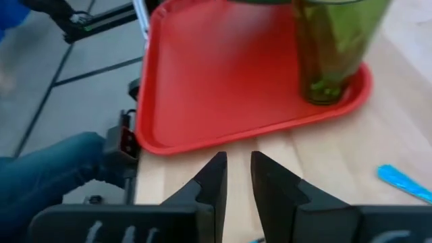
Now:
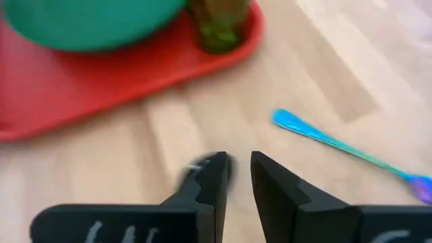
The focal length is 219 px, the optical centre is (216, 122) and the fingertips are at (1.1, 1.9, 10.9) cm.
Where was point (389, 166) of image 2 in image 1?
out of view
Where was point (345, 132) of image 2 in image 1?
out of view
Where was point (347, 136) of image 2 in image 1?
out of view
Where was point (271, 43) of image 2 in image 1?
[379, 102]
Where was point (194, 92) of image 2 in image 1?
[299, 138]
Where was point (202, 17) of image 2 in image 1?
[311, 75]
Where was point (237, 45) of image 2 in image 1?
[343, 100]
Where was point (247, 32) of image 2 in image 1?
[354, 90]
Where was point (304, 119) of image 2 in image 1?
[417, 180]
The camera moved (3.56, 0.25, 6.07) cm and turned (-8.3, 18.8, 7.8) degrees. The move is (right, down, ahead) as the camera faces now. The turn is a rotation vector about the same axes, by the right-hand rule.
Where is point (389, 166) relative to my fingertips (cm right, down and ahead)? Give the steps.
Match in image 1: out of view, so can't triangulate
Depth ≈ 20.4 cm
Right of the camera ≈ 16.3 cm
Down from the camera ≈ 4.1 cm
Offset = (right, down, depth) − fingertips = (16.3, 4.1, 20.4) − (1.1, 1.9, 10.9) = (15.2, 2.2, 9.5) cm
Is that point where the fingertips would close? no
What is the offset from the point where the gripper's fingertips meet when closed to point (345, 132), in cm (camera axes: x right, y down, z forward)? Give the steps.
Match in image 1: out of view, so can't triangulate
Depth ≈ 22.2 cm
Right of the camera = (x − centre x) × depth / focal length = (345 − 216) × 22.2 / 219 = 13.1 cm
Down from the camera = (y − centre y) × depth / focal length = (132 − 122) × 22.2 / 219 = 1.0 cm
Offset = (right, down, depth) − fingertips = (13.1, 1.0, 22.2) − (1.1, 1.9, 10.9) = (12.0, -0.9, 11.3) cm
Is that point where the fingertips would close? no
